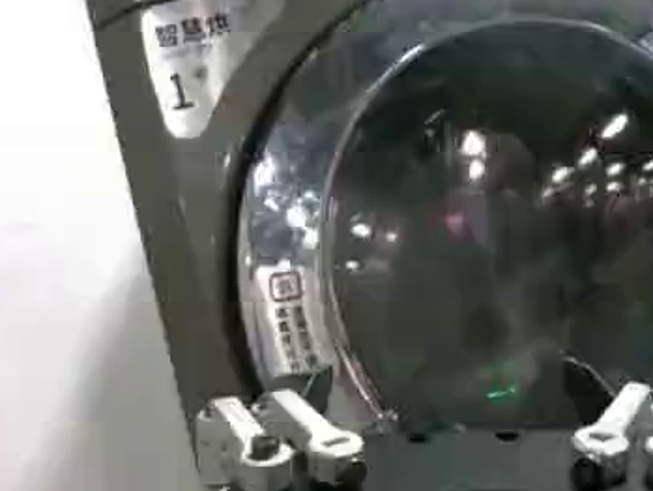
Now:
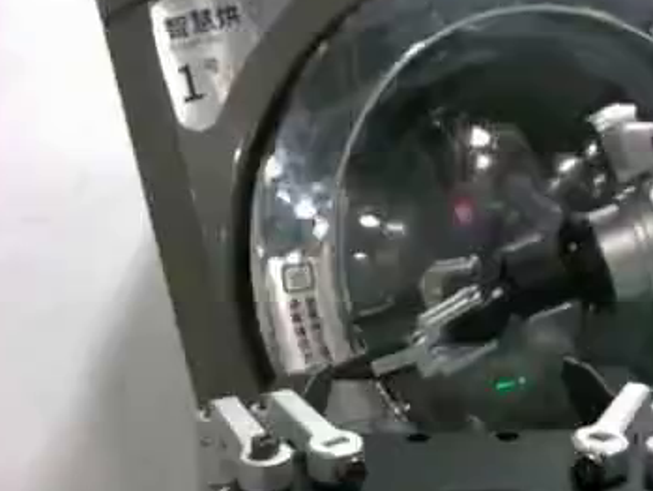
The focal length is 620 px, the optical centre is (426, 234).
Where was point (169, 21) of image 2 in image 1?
[159, 29]
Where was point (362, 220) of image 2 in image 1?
[352, 228]
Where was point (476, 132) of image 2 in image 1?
[468, 140]
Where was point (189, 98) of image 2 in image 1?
[179, 106]
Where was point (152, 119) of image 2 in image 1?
[141, 127]
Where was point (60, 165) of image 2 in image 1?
[52, 171]
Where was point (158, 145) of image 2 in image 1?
[146, 154]
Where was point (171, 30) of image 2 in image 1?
[161, 39]
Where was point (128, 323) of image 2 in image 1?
[118, 330]
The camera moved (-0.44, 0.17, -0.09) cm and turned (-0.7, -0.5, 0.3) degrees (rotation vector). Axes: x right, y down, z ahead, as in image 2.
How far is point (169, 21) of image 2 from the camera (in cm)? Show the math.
Match in image 1: (159, 29)
Lens distortion: small
Corrected for the turn = (159, 29) rotated by (0.7, 0.5, -0.3) degrees = (163, 23)
Disparity in x = 163 - 169 = -6 px, too small to triangulate
Depth: about 53.2 cm
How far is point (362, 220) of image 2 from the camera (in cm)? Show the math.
Match in image 1: (352, 228)
Lens distortion: small
Corrected for the turn = (352, 228) rotated by (0.7, 0.5, -0.3) degrees = (357, 221)
Disparity in x = 357 - 362 = -5 px, too small to triangulate
Depth: about 55.0 cm
